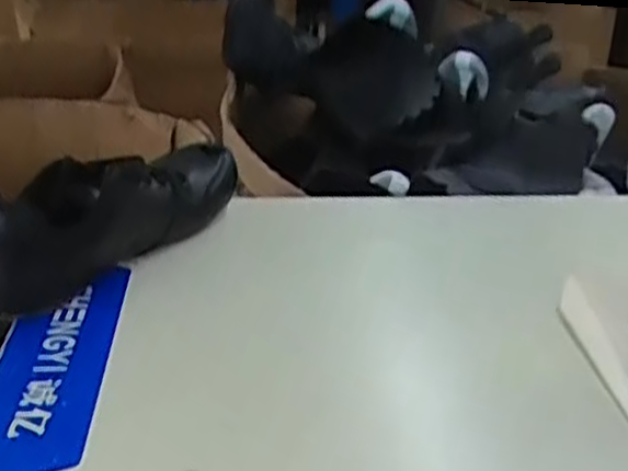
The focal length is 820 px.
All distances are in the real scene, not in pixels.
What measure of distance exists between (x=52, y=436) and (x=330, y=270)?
366 mm

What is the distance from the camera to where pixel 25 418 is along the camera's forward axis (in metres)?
0.502

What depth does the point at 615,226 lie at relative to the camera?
827mm

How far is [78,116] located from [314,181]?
0.434 m

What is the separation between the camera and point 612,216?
2.653ft

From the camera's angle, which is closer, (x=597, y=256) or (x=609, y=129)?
(x=597, y=256)

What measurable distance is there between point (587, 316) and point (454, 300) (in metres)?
0.204

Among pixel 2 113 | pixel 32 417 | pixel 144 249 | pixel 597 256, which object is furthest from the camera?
pixel 2 113

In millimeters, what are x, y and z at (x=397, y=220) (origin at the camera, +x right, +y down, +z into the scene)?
(80, -14, 792)

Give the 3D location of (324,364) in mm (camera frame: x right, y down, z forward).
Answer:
(11, 126, 798)

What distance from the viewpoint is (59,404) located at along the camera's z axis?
512 millimetres

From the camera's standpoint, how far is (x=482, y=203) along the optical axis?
0.797 metres

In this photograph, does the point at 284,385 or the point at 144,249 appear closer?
the point at 144,249

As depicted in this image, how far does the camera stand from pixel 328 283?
0.791 meters

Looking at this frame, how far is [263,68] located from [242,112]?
0.094 meters

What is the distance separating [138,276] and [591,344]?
36.0 centimetres

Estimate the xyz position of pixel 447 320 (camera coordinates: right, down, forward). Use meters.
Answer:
(0.127, 0.081, 0.783)

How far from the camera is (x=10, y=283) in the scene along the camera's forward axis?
58.7cm

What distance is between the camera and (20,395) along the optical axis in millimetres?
523

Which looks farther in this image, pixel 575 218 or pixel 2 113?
pixel 2 113

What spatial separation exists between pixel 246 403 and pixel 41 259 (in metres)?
0.261

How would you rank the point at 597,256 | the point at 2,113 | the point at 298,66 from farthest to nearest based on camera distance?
the point at 2,113, the point at 298,66, the point at 597,256

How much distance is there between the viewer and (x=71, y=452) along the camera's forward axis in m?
0.471
